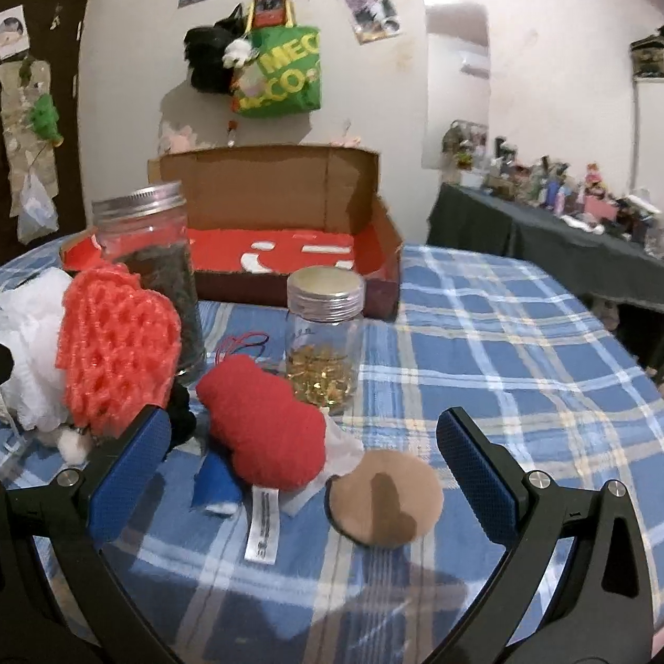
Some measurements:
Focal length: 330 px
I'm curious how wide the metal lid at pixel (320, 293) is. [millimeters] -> 38 millimeters
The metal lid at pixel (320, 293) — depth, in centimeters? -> 15.3 centimeters
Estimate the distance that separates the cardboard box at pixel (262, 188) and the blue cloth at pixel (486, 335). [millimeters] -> 386 millimeters
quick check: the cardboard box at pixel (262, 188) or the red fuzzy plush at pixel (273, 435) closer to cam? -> the red fuzzy plush
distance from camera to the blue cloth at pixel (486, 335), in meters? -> 0.258 meters
